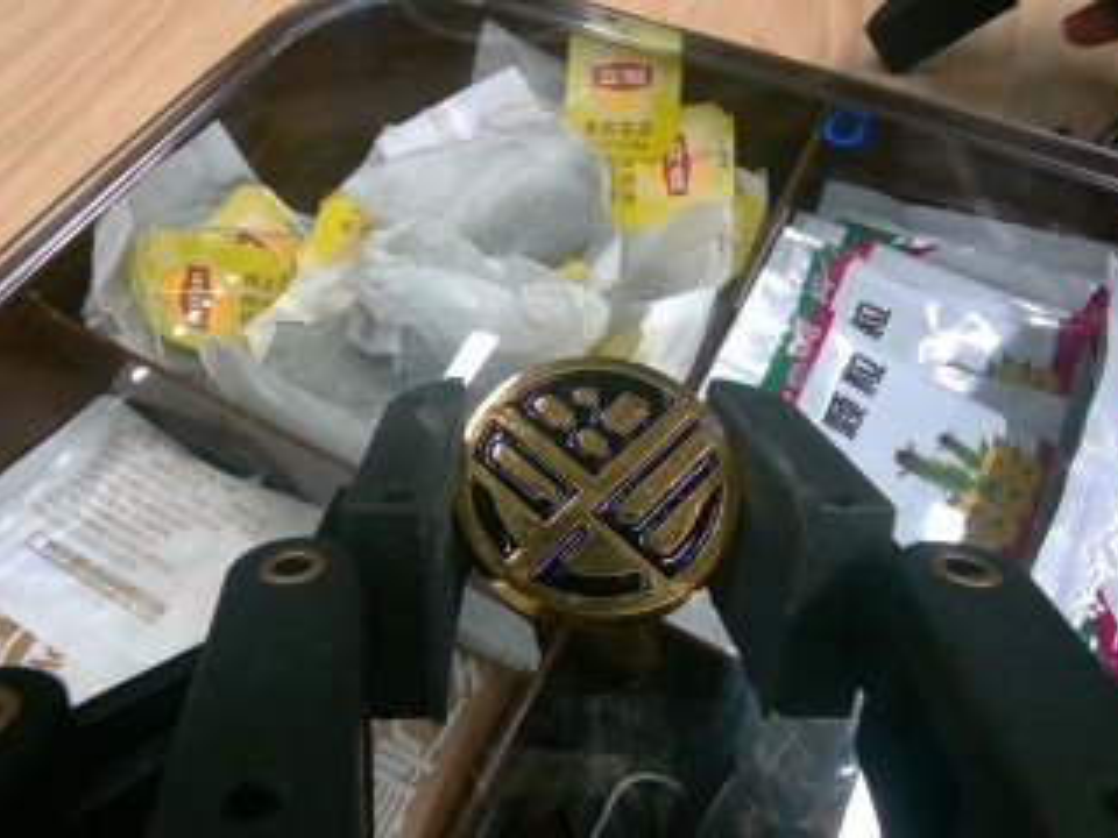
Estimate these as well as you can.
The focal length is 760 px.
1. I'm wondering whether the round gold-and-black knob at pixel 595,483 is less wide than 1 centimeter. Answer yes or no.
no
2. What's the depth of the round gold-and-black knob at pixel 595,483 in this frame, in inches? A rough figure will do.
3
